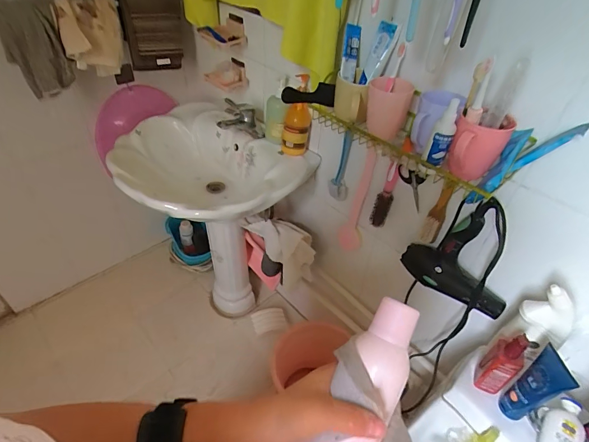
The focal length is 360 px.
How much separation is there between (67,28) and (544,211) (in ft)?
3.716

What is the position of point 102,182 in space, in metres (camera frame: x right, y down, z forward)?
(-0.737, -0.148, 1.378)

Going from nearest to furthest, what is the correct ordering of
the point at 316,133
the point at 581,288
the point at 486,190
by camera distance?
the point at 486,190 → the point at 581,288 → the point at 316,133

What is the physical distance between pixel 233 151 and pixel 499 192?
731mm

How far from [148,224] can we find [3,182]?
54.4 cm

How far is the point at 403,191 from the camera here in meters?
0.884

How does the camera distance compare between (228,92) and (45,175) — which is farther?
(45,175)

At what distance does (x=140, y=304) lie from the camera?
1597mm

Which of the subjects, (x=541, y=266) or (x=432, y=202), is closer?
(x=541, y=266)

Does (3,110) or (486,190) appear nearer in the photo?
(486,190)

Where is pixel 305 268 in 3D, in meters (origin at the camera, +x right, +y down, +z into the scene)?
(0.035, 0.154, 1.170)

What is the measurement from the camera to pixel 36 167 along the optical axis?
1233 mm

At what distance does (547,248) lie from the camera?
68.6 cm

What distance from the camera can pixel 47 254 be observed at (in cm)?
152.7

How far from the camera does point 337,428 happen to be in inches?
10.62

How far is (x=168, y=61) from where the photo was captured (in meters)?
1.067

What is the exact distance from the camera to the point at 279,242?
107.9cm

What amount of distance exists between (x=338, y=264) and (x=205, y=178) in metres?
0.525

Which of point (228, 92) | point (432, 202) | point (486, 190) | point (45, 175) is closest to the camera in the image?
point (486, 190)

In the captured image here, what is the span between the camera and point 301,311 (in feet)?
4.941

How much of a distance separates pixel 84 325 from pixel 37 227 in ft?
1.470

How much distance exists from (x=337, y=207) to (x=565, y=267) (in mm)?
610

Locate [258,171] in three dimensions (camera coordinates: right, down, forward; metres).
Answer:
(-0.106, -0.145, 1.060)
